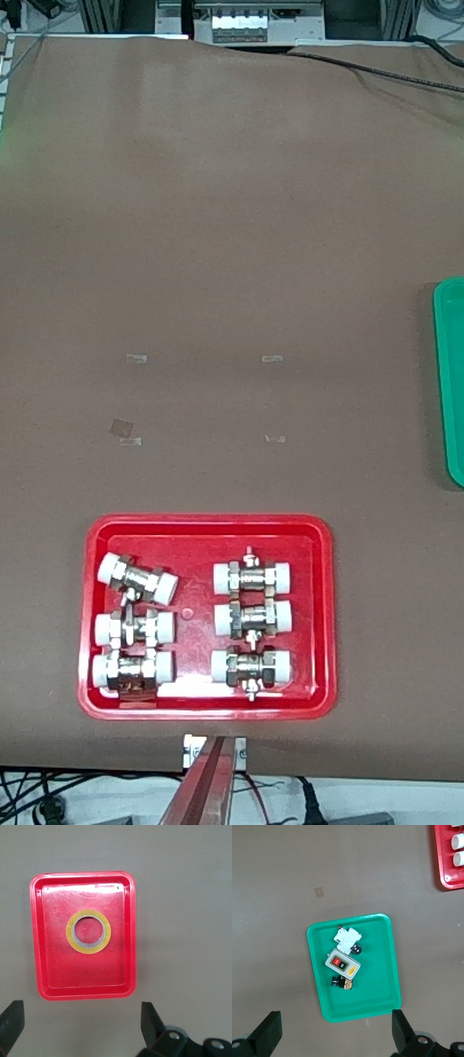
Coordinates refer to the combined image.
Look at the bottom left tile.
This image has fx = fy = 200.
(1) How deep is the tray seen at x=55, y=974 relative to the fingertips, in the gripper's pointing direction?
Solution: 38.6cm
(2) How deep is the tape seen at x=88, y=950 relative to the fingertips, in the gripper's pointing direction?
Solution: 33.8cm
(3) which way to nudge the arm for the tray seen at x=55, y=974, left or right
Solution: Left
